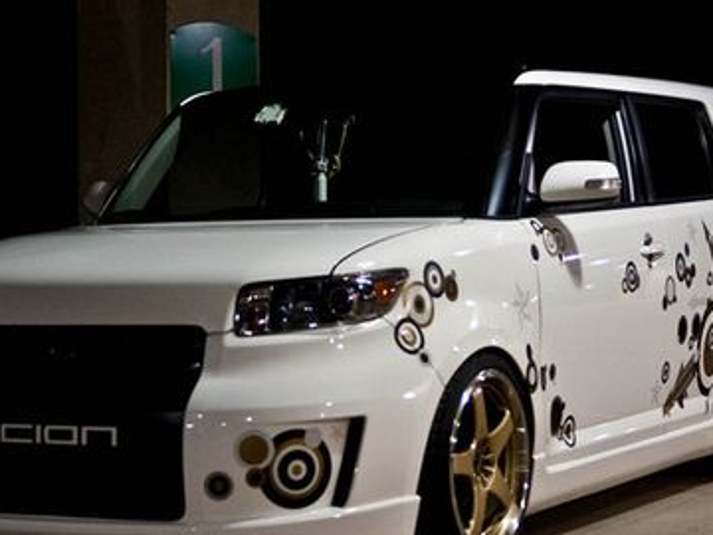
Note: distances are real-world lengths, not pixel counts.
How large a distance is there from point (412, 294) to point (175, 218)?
4.90 ft

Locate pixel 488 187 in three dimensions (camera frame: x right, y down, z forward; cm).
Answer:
(48, -29, 663)

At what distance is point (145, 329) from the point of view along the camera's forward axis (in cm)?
575

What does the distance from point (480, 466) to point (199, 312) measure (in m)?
1.22

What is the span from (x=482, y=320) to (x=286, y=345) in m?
0.83

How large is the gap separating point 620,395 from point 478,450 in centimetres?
115

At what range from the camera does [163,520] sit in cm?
565

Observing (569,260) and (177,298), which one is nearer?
(177,298)

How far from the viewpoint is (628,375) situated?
7.27m

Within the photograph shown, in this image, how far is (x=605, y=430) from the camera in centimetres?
711

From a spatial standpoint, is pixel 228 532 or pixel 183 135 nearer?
pixel 228 532

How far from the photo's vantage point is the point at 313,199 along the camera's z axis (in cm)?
700

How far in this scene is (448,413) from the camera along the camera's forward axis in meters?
5.96

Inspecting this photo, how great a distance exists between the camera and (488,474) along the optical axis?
6339 millimetres

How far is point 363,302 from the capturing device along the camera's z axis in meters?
5.78

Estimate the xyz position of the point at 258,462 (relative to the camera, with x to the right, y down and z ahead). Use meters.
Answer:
(-0.30, 0.60, 5.59)

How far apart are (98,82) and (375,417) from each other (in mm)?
7733

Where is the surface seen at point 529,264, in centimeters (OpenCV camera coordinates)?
(62, -1, 655)

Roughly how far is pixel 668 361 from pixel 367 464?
2317mm

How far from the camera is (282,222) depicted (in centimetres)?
664
